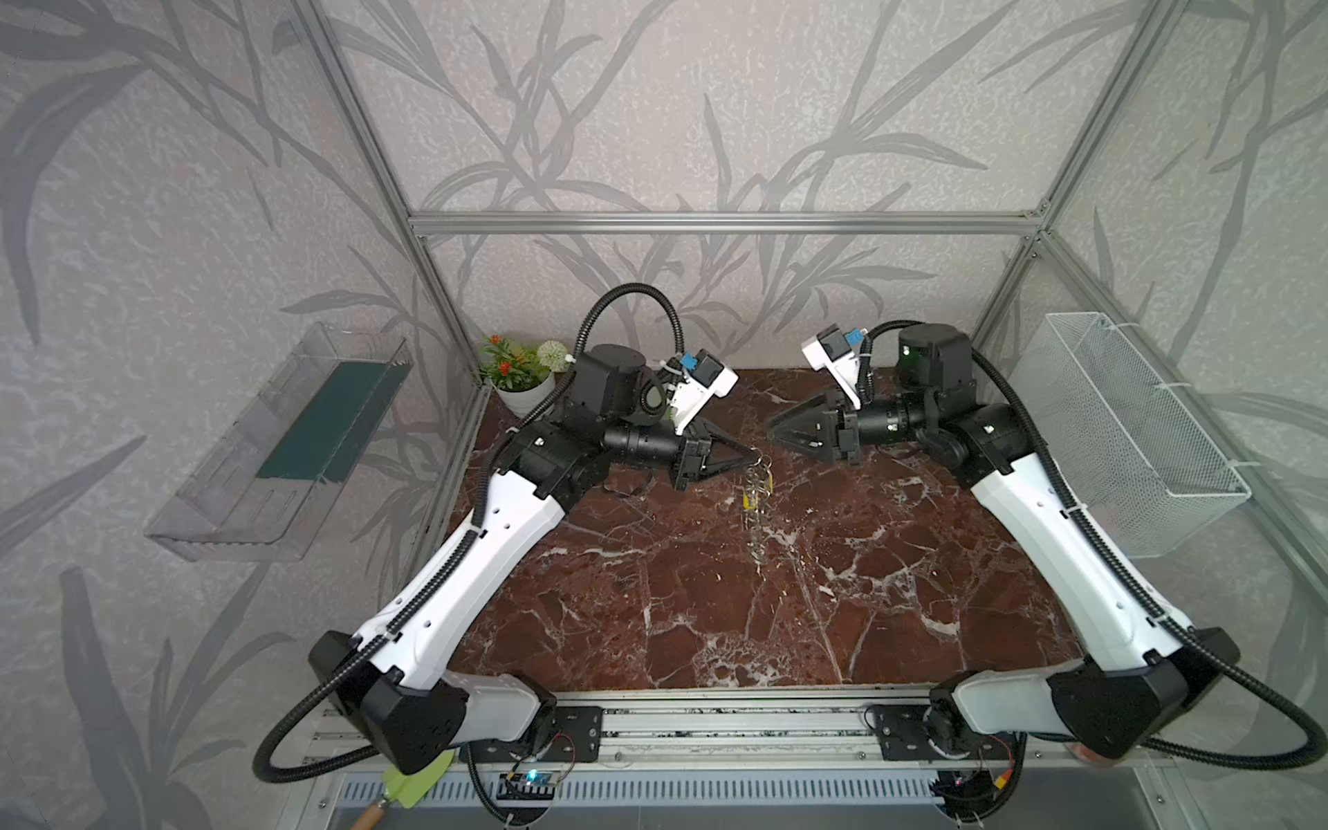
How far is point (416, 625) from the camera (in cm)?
40.1
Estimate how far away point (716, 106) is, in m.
0.83
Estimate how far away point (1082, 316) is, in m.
0.81
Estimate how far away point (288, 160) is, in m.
0.71
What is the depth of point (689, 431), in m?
0.54
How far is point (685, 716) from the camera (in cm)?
77.9
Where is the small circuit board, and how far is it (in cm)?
(537, 785), 72.7 cm
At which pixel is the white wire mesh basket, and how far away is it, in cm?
(1149, 472), 62.2 cm
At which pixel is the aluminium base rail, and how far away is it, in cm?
(759, 743), 74.4 cm
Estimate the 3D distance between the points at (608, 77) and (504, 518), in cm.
71.3
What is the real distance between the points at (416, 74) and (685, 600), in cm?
94.6
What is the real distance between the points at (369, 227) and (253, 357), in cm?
33.4
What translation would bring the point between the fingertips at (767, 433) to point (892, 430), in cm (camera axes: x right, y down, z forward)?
13.2, -0.5, -4.5
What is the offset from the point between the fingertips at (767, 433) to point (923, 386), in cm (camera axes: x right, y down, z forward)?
15.3, -5.1, -7.2
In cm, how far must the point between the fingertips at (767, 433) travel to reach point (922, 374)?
18.1
